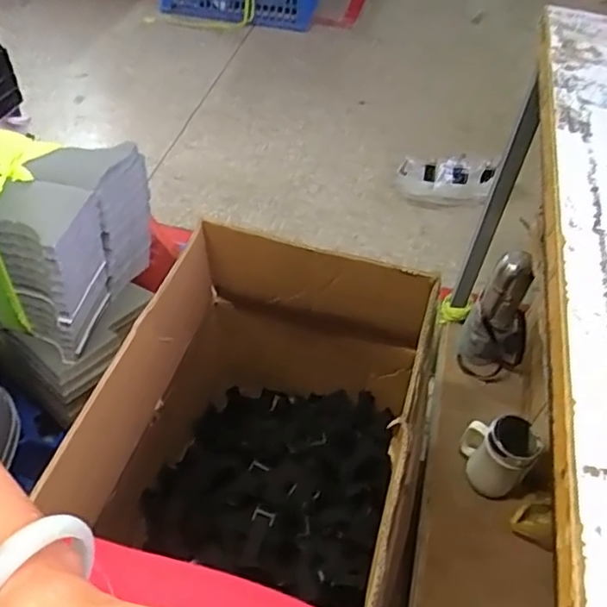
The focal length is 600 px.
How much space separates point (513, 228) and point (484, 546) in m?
1.014

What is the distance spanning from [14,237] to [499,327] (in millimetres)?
753

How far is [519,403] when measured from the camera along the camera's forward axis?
3.296 ft

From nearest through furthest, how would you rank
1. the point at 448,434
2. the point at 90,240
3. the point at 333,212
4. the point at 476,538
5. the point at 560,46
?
the point at 560,46
the point at 90,240
the point at 476,538
the point at 448,434
the point at 333,212

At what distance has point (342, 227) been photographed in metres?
1.612

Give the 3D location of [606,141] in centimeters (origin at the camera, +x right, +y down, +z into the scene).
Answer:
(30.2, -16.1, 59.4)

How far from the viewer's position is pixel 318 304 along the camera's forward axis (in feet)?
2.971

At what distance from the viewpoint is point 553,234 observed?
499 millimetres

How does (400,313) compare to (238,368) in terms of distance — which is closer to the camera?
(400,313)

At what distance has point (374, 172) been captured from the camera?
5.414ft

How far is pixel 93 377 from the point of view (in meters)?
0.879

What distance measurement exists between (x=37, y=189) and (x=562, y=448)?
0.711m

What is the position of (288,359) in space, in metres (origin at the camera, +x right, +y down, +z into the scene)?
(-0.026, 0.097, 1.039)

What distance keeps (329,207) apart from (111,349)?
890mm

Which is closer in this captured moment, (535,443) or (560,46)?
(560,46)

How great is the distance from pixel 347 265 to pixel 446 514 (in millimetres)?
433

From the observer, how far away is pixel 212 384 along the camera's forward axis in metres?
1.071

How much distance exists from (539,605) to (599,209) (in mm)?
584

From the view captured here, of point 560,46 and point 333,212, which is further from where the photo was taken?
point 333,212

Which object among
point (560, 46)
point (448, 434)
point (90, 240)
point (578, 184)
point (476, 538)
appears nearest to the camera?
point (578, 184)

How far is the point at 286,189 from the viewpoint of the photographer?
1679 millimetres

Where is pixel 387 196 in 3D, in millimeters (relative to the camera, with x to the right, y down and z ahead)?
(232, -296, 1647)

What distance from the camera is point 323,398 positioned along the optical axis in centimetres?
109.7
